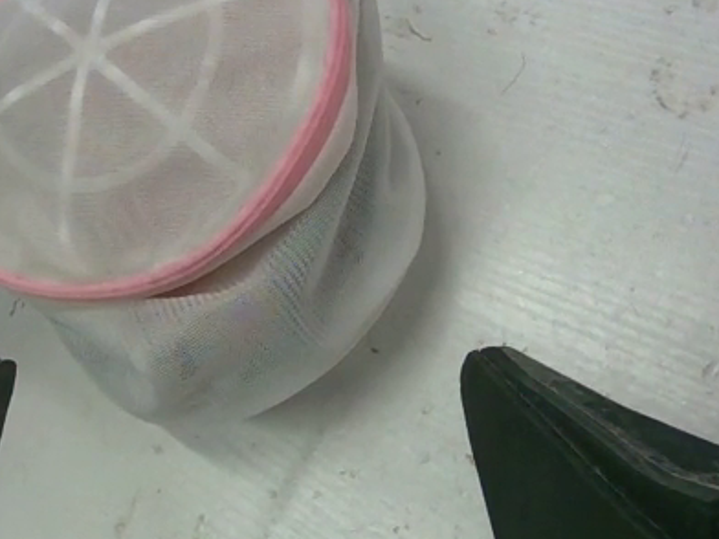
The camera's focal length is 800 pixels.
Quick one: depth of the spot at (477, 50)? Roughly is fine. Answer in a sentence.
The spot at (477, 50) is at a depth of 32 centimetres.
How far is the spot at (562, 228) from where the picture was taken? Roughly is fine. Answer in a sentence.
The distance from the camera to the spot at (562, 228) is 29 centimetres.
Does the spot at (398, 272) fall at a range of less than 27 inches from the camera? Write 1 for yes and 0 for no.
1
